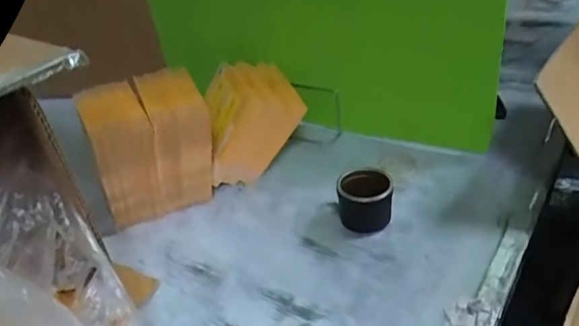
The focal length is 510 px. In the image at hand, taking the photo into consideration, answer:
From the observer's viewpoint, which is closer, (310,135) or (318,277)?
(318,277)

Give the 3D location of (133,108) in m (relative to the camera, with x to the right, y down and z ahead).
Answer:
(-0.190, -0.067, 0.624)

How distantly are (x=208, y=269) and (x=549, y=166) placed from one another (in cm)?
43.9

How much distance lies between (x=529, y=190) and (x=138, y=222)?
497 mm

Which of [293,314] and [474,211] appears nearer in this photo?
[293,314]

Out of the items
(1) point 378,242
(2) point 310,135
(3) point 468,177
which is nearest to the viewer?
(1) point 378,242

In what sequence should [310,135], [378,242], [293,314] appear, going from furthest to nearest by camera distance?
[310,135], [378,242], [293,314]

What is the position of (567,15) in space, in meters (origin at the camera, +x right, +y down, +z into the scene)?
(0.671, -0.355, 1.239)

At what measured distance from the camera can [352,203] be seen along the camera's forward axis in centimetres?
59.6

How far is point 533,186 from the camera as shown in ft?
2.072

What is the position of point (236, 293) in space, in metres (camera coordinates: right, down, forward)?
(-0.058, 0.142, 0.560)

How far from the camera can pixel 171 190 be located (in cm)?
67.8

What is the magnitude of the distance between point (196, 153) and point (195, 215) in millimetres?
85

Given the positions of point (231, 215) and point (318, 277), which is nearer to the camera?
point (318, 277)

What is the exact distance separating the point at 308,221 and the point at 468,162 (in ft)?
0.799

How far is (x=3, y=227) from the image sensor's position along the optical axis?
41.5 cm

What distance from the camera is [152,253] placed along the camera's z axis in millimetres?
628

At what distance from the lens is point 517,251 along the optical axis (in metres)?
0.567

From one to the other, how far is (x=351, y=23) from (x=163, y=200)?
34.6cm

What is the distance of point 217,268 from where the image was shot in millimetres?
596

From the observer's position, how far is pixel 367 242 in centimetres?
60.8

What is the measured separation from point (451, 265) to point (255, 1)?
0.409 metres

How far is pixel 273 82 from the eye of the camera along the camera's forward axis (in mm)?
732
